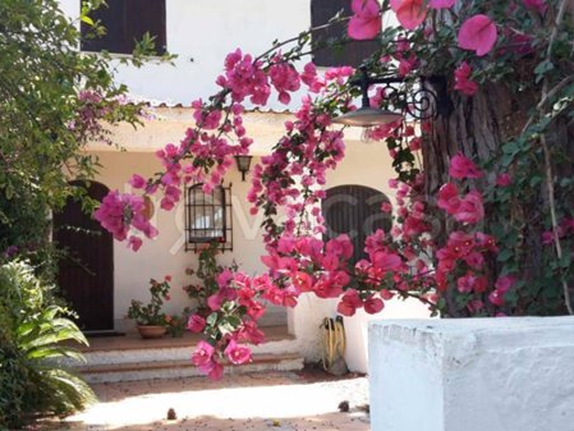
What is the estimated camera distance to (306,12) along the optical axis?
1137 cm

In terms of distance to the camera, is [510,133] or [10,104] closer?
[510,133]

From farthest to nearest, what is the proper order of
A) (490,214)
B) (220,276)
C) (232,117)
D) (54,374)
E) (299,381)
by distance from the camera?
(299,381) → (54,374) → (232,117) → (220,276) → (490,214)

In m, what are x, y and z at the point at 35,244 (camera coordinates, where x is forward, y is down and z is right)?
(8.66, 0.33, -2.82)

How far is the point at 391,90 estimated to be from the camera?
3.46 meters

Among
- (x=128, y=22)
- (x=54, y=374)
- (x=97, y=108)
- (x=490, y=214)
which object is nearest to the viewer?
(x=490, y=214)

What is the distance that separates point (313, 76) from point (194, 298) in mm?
7575

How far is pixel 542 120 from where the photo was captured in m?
2.10

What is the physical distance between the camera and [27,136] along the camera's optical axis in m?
4.42

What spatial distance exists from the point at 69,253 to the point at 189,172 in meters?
7.55

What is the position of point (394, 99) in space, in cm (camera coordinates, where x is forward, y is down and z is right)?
(333, -50, 46)

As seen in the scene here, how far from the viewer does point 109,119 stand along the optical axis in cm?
626

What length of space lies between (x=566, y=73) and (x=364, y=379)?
6.54 m

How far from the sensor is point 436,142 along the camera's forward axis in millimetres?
3015

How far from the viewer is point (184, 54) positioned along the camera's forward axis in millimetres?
10727

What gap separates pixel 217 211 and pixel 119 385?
11.1ft

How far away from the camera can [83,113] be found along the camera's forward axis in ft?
24.7

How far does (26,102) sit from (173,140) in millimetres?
5047

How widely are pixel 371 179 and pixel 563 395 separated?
10189mm

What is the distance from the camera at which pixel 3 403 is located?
5.64m

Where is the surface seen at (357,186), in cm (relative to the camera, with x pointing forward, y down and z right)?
(1152, -44, 105)

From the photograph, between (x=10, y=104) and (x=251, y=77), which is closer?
(x=251, y=77)

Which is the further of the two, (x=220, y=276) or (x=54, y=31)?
(x=54, y=31)
